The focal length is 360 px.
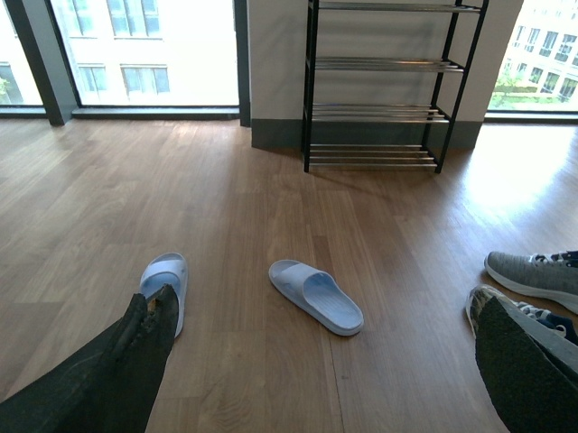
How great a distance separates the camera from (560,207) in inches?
43.10

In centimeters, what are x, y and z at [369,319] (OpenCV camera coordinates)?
(16.4, 19.9, 72.6)

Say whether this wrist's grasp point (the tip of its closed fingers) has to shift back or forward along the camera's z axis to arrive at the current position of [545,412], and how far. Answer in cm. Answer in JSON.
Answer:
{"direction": "back", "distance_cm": 3.0}

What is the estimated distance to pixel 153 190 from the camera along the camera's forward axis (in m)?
1.171

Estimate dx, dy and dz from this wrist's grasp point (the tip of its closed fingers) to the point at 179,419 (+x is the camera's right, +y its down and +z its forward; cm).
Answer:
(-17.9, 28.8, 45.4)

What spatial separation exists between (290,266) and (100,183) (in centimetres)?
79.3

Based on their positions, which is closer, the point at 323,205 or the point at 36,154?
the point at 323,205

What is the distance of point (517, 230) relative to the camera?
980mm

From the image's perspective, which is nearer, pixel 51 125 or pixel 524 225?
pixel 524 225

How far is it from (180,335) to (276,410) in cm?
23.7

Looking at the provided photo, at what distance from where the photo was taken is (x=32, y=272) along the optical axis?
0.820 metres

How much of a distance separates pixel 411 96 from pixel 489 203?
56.4 cm

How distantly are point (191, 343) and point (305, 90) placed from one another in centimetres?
101.4

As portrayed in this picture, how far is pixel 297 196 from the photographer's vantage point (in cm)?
113.7

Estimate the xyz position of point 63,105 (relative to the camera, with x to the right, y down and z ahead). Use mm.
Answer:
(-1078, -557, 1710)

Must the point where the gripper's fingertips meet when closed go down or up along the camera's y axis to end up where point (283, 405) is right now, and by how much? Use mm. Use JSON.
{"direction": "down", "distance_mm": 276}

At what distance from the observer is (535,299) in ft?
2.500

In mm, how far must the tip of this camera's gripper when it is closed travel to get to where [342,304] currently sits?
641

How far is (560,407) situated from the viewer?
0.070m

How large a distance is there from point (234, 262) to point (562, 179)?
1191 millimetres

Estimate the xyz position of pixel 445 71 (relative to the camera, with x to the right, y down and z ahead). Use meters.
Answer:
(0.553, -0.527, 1.259)

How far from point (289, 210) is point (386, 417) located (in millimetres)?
626

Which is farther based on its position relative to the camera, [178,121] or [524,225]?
[178,121]

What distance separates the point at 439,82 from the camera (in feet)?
4.554

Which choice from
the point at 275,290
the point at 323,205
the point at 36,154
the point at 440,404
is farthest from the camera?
the point at 36,154

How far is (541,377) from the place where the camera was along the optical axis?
0.073m

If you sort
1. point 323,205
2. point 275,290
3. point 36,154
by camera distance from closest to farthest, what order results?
1. point 275,290
2. point 323,205
3. point 36,154
